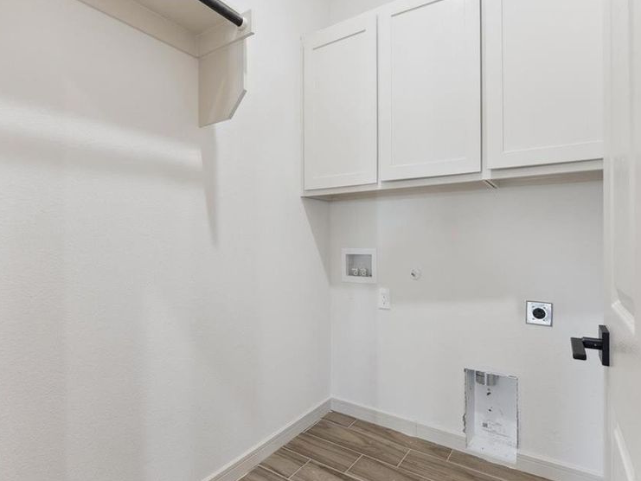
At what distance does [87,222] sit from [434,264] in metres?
1.60

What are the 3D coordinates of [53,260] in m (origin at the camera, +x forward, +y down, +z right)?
(1.08, 0.06, -0.81)

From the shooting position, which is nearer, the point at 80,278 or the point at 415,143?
the point at 80,278

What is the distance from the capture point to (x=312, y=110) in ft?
6.49

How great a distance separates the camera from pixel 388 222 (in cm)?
203

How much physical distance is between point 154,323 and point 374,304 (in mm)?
1237

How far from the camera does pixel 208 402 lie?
1515 mm

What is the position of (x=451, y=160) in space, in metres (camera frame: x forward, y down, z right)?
(1.50, -0.37, 0.61)

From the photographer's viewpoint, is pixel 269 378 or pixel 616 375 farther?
pixel 269 378

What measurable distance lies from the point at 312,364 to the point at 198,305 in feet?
3.08

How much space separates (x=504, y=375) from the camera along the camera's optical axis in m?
1.67

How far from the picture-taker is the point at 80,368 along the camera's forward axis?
1130 mm

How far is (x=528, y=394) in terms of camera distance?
62.8 inches

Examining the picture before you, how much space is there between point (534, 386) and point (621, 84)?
1.49 meters

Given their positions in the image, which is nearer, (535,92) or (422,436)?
(535,92)

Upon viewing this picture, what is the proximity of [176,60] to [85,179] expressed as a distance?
61 centimetres

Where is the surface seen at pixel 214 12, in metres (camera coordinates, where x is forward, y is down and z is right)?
(1.28, -0.85, -0.39)

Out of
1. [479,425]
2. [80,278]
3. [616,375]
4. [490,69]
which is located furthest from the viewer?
[479,425]

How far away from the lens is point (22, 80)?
102cm

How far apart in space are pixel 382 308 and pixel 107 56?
1749 millimetres

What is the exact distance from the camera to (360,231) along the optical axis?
2134 millimetres

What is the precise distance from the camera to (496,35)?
1384 millimetres

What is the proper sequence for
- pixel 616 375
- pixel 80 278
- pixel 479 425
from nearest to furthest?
pixel 616 375 < pixel 80 278 < pixel 479 425
